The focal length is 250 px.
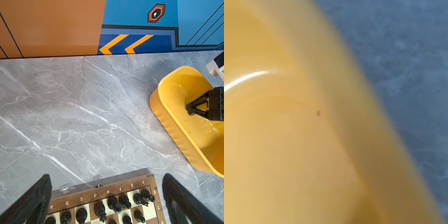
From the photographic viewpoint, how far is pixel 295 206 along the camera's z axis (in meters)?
0.097

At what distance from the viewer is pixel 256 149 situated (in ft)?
0.325

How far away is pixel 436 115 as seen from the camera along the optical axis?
0.285 feet

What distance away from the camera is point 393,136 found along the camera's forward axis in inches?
3.55

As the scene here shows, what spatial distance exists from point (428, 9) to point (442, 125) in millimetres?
37

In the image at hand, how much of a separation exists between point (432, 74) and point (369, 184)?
43 mm

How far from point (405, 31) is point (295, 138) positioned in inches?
2.10

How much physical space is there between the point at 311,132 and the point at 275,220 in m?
0.036

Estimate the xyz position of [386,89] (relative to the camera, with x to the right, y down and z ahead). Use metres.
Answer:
(0.018, -0.007, 0.091)

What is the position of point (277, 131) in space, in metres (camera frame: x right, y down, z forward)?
(-0.021, 0.007, 0.097)

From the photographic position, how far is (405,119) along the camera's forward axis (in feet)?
0.294

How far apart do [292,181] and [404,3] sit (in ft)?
0.237

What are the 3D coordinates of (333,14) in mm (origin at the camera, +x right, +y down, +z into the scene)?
(0, -32, 95)

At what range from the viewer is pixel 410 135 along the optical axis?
0.089m

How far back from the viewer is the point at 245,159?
10.0cm

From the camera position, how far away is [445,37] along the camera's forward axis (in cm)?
8.6

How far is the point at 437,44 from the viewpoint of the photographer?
8.6cm
